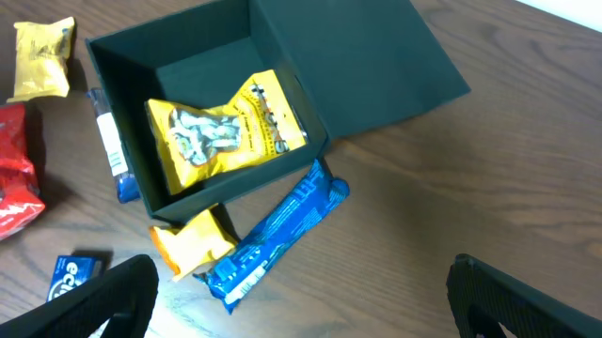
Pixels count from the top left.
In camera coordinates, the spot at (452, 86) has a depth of 41.5 centimeters.
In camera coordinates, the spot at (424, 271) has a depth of 35.0 centimeters.
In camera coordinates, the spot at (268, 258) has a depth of 29.3 centimeters.
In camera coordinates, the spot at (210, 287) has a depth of 29.0 centimeters.
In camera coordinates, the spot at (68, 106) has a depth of 36.4 centimeters.
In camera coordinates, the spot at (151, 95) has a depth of 37.3 centimeters.
